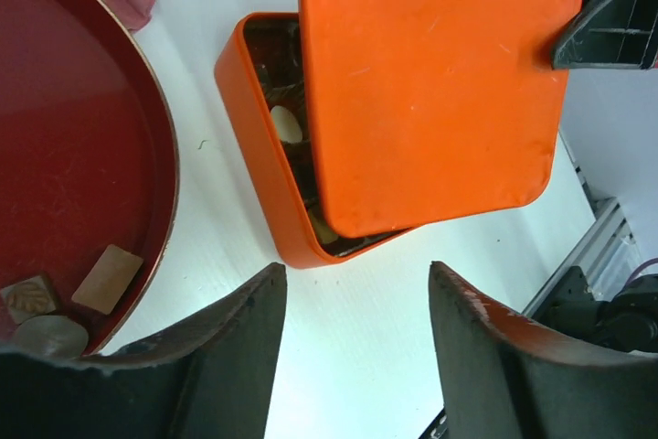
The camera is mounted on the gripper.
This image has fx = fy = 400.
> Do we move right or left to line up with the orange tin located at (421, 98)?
Right, that's it.
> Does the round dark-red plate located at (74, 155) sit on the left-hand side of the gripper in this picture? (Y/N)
Y
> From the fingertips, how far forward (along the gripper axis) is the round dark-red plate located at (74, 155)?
Approximately 10.4 centimetres.
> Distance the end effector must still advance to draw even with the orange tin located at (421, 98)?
14.2 centimetres or so.
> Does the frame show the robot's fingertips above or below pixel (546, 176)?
The robot's fingertips appear below pixel (546, 176) in the frame.
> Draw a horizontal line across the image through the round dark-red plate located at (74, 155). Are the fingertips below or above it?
In the image, the fingertips are below the round dark-red plate located at (74, 155).
